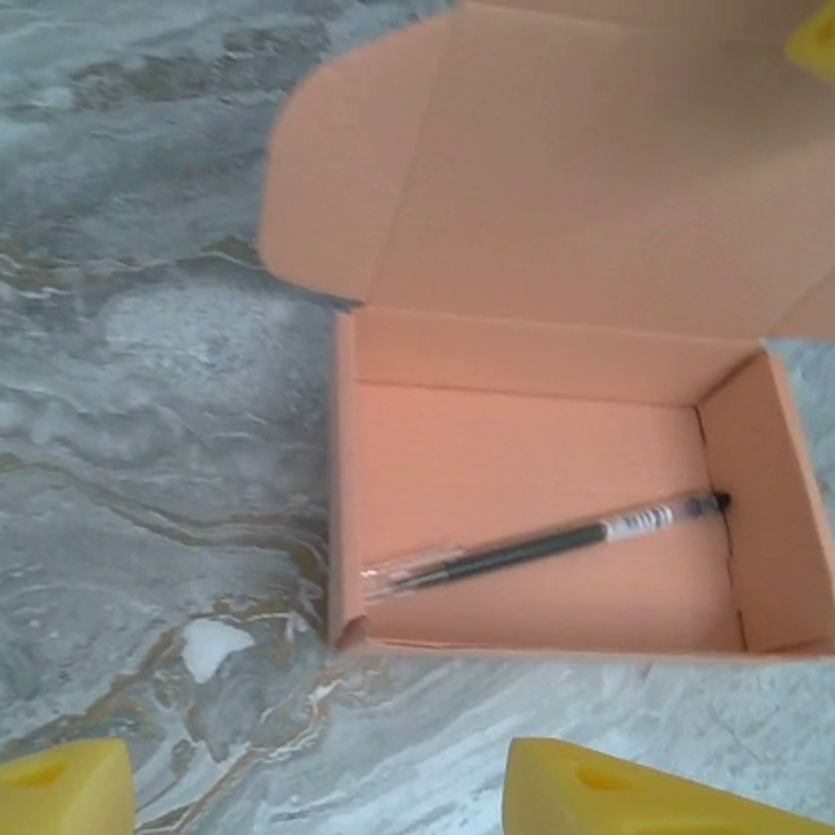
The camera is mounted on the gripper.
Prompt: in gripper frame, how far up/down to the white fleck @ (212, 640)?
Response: Move the gripper 0.079 metres down.

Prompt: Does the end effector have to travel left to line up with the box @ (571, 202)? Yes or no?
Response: No.

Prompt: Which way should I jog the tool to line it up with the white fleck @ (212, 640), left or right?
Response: Hmm, left.

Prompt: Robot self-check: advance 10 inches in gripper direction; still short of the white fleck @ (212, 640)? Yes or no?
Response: No.

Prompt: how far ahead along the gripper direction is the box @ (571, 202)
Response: The box @ (571, 202) is 0.155 metres ahead.

